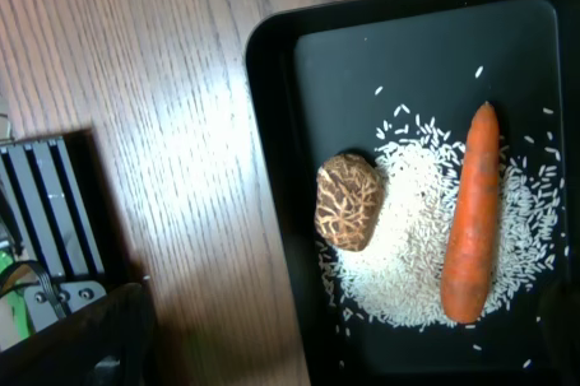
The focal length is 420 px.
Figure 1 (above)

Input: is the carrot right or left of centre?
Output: Right.
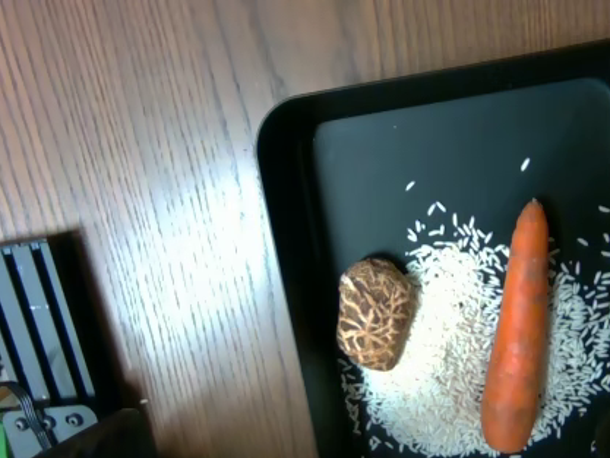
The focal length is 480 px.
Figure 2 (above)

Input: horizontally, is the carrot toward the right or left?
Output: Right.
